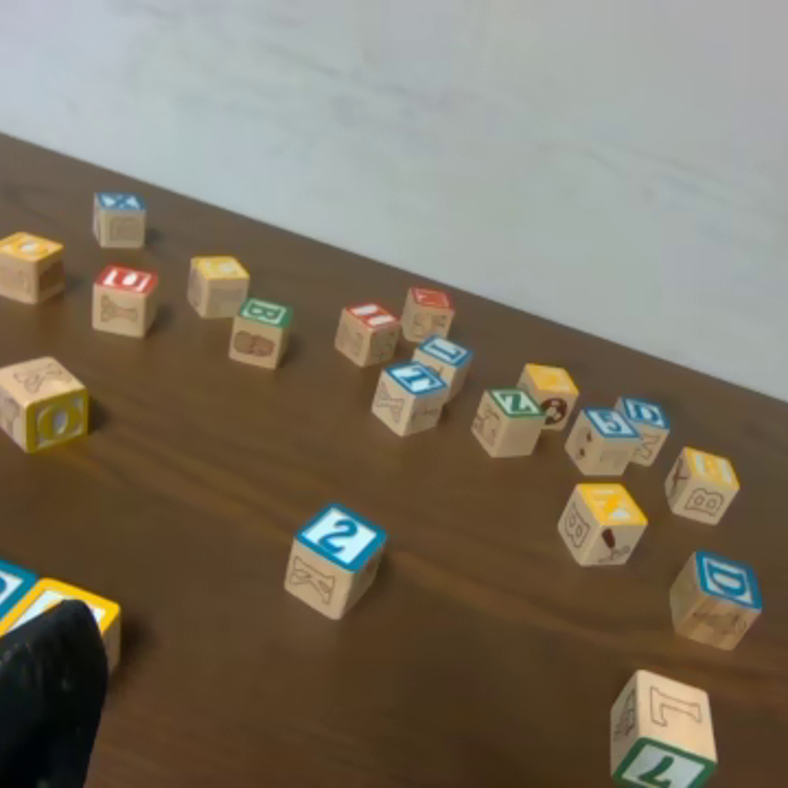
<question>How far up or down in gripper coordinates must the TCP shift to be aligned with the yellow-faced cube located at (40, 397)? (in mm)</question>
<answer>Move the gripper 63 mm down.</answer>
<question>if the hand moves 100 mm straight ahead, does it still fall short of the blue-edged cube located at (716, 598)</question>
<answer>yes</answer>
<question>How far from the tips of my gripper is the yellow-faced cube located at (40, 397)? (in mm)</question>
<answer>288 mm, roughly.</answer>
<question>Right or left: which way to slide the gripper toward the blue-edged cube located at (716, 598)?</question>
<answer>Right, as far as I can tell.</answer>
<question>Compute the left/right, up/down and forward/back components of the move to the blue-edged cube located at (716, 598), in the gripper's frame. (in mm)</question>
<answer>Shift 125 mm right, 153 mm down and 188 mm forward.</answer>
